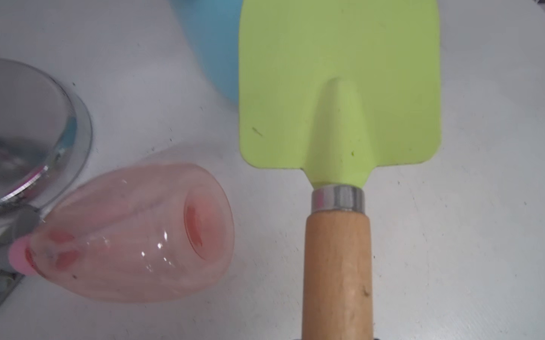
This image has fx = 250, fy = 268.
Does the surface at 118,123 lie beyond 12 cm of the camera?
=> Yep
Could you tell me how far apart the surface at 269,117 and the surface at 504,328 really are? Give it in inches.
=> 10.9 in
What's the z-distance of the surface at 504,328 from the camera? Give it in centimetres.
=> 18.9 cm
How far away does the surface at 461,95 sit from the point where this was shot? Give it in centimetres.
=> 29.8 cm
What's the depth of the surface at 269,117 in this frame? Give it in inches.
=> 4.2 in
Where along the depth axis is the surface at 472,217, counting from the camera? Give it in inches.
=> 9.1 in
